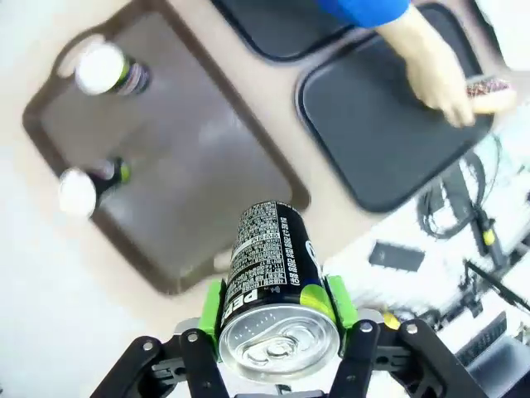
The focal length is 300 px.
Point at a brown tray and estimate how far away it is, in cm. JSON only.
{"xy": [203, 159], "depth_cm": 40.7}
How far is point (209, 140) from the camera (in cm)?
40.0
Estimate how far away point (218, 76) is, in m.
0.373
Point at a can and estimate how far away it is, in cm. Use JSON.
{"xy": [278, 337], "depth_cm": 10.6}
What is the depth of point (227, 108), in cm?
38.8
